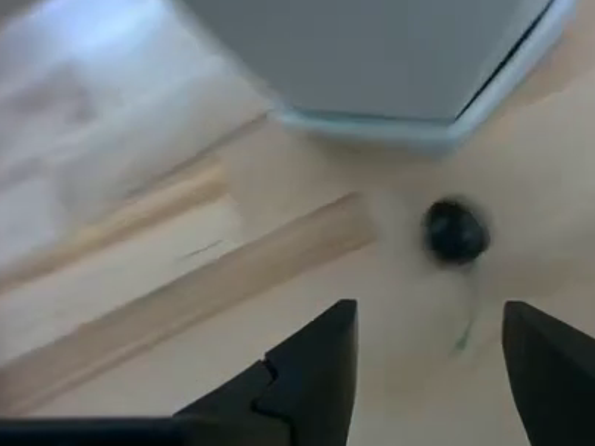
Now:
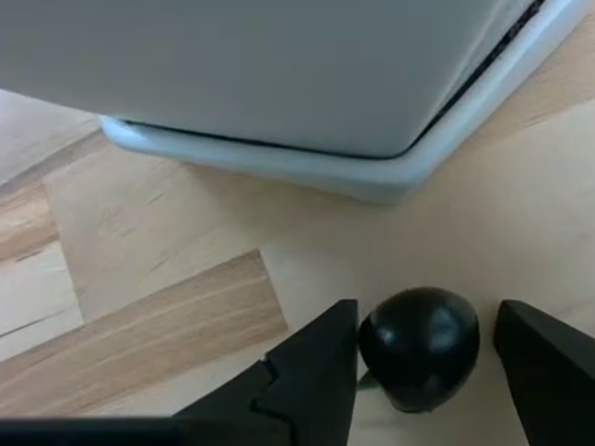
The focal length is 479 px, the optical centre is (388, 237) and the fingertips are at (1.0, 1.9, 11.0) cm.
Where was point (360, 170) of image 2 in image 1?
[425, 132]
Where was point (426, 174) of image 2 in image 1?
[465, 132]
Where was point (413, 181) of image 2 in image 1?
[458, 138]
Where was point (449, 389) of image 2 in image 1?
[473, 256]
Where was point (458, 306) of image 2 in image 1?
[478, 215]
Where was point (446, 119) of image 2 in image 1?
[477, 102]
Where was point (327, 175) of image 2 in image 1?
[404, 138]
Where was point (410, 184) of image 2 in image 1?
[455, 140]
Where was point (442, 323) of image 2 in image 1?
[468, 224]
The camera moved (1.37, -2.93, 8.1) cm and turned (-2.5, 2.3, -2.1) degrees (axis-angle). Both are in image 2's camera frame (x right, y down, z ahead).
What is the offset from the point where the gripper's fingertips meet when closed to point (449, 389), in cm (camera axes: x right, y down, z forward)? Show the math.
Match in image 1: (473, 256)
Lens distortion: small
With the camera's turn undone = (473, 256) rotated by (2.5, -2.3, 2.1) degrees = (453, 238)
Shift in y = 238 - 389 = -151 px
Pixels from centre = 238 - 237 = 1 px
Depth = (focal length * move down - pixels from centre * move ahead) / shift = (479 * (-2.93) - 1 * 8.1) / (-151) = (-1403.47 - 8.1) / (-151) = -1411.57 / (-151) = 9.3 cm
Right of the camera = (x - centre x) * depth / focal length = (449 - 388) * 9.3 / 479 = 1.2 cm
Down from the camera = (y - centre y) * depth / focal length = (389 - 237) * 9.3 / 479 = 3.0 cm
Offset = (right, down, depth) - fingertips = (1.2, 3.0, 9.3) - (1.0, 1.9, 11.0) = (0.2, 1.1, -1.7) cm
Between the fingers? yes
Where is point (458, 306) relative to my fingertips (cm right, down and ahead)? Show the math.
Match in image 1: (478, 215)
Lens distortion: small
With the camera's turn undone = (478, 215) rotated by (2.5, -2.3, 2.1) degrees = (460, 197)
Shift in y = 197 - 306 = -109 px
Pixels from centre = 197 - 237 = -40 px
Depth = (focal length * move down - pixels from centre * move ahead) / shift = (479 * (-2.93) - (-40) * 8.1) / (-109) = (-1403.47 - (-324)) / (-109) = -1079.47 / (-109) = 9.9 cm
Right of the camera = (x - centre x) * depth / focal length = (458 - 388) * 9.9 / 479 = 1.4 cm
Down from the camera = (y - centre y) * depth / focal length = (306 - 237) * 9.9 / 479 = 1.4 cm
Offset = (right, down, depth) - fingertips = (1.4, 1.4, 9.9) - (1.0, 1.9, 11.0) = (0.4, -0.5, -1.1) cm
Between the fingers? yes
